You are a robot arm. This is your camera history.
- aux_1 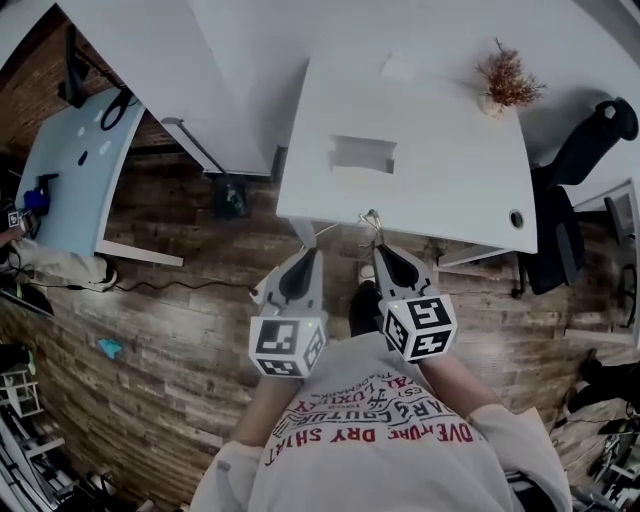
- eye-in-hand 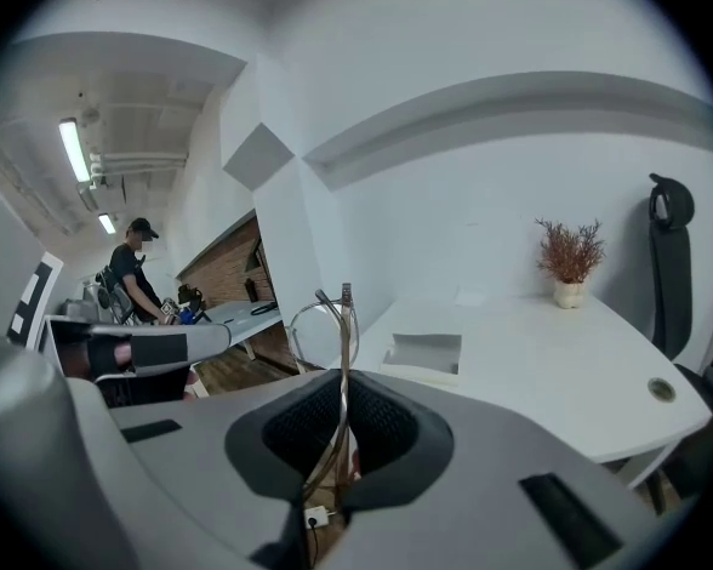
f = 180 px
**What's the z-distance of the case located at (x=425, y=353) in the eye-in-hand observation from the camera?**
The case located at (x=425, y=353) in the eye-in-hand observation lies at roughly 38.9 centimeters from the camera.

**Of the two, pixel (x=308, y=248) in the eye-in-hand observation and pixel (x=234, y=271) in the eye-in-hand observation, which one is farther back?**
When pixel (x=308, y=248) in the eye-in-hand observation and pixel (x=234, y=271) in the eye-in-hand observation are compared by camera distance, the farther is pixel (x=234, y=271) in the eye-in-hand observation.

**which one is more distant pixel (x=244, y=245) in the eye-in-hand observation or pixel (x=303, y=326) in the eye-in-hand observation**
Of the two, pixel (x=244, y=245) in the eye-in-hand observation and pixel (x=303, y=326) in the eye-in-hand observation, the farther is pixel (x=244, y=245) in the eye-in-hand observation.

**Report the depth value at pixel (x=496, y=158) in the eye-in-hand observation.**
Seen from the camera, pixel (x=496, y=158) in the eye-in-hand observation lies at a depth of 46.6 centimeters.

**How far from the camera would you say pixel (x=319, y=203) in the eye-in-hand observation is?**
The picture puts pixel (x=319, y=203) in the eye-in-hand observation at a depth of 77.0 centimeters.

